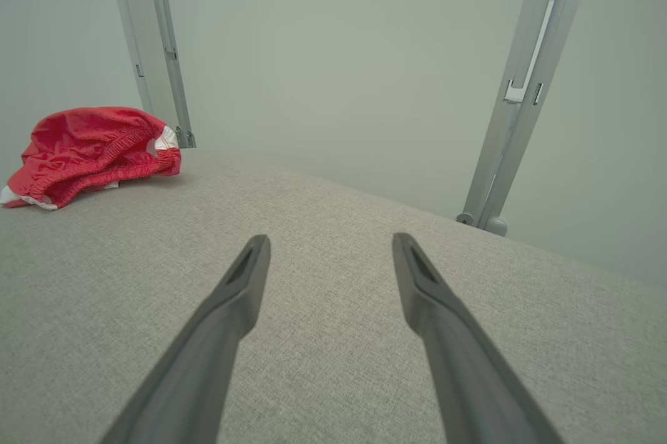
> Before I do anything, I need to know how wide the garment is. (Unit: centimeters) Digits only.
10
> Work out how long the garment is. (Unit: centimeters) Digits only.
22
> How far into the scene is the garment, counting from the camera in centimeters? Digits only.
41
